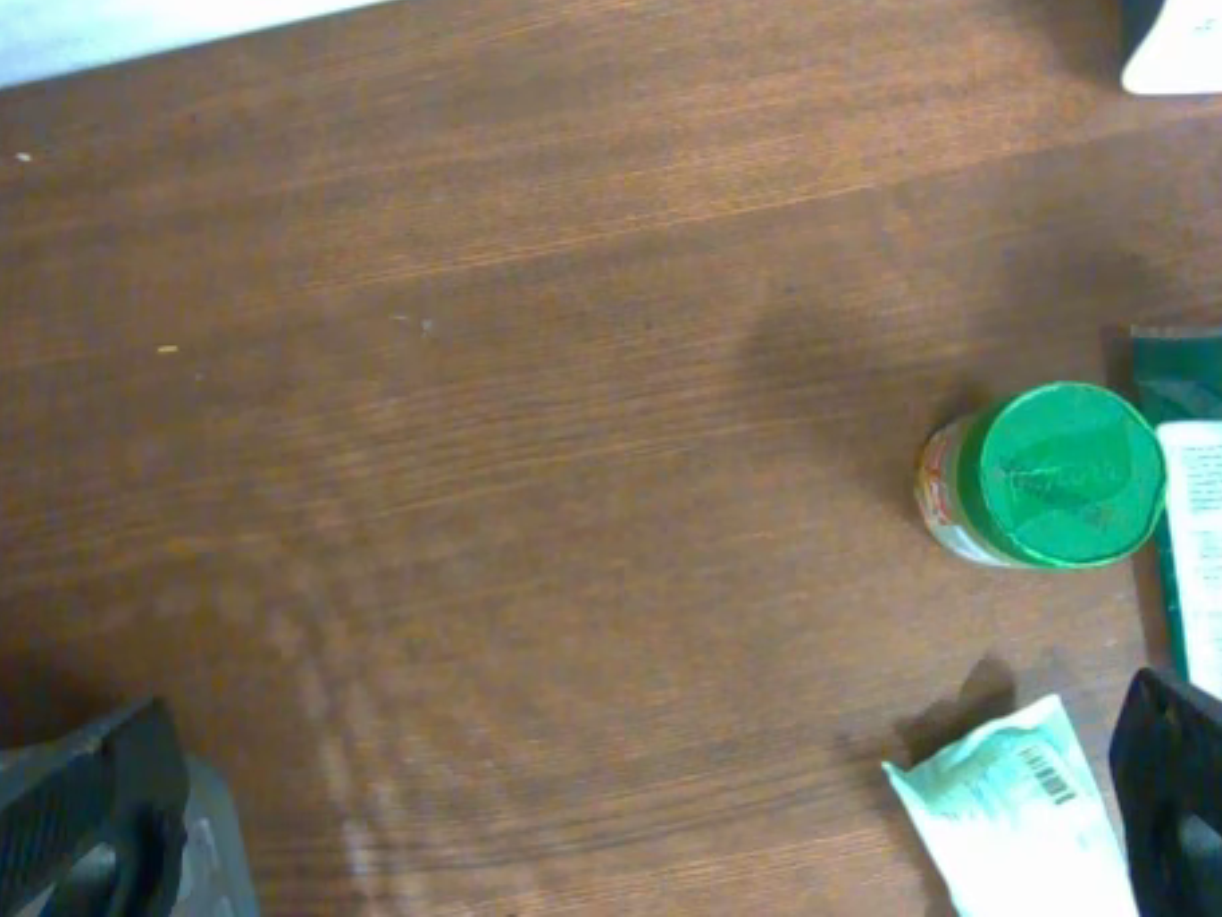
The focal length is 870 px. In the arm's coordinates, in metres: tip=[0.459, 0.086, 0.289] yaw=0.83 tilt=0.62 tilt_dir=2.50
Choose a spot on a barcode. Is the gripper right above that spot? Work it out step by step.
Barcode: at (1057, 786)
Where the gripper would land: (665, 618)
Gap right in the image ≈ 0.154 m
Gap up in the image ≈ -0.061 m
Image right, in the arm's axes = (cos(yaw), sin(yaw)) = (cos(0.83), sin(0.83)) = (0.675, 0.738)
Image up, in the arm's axes = (-sin(yaw), cos(yaw)) = (-0.738, 0.675)
Move = gap right × image right + gap up × image up = 0.154 × (0.675, 0.738) + (-0.061) × (-0.738, 0.675) = (0.149, 0.072) m
New position = tip + move = (0.459, 0.086) + (0.149, 0.072) = (0.608, 0.158) m
Length of the move = √(0.149² + 0.072²) = 0.165 m
Lined up (within 0.02 m)? 0.165 ≥ 0.02, so no
